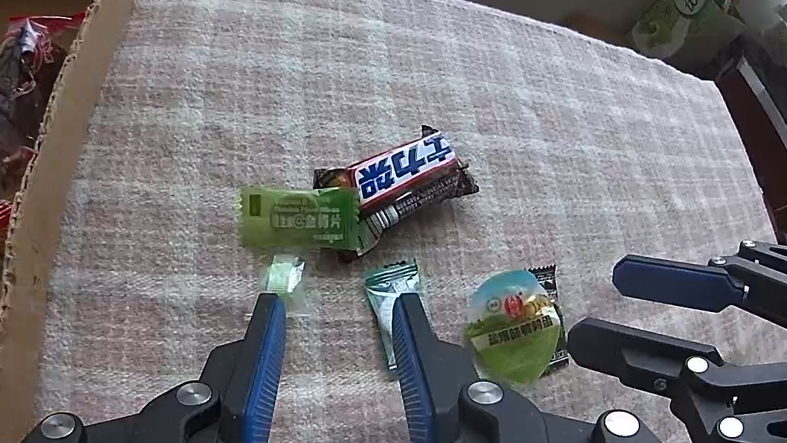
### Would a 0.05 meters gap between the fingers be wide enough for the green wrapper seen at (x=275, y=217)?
Yes.

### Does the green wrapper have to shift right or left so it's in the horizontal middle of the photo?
Right.

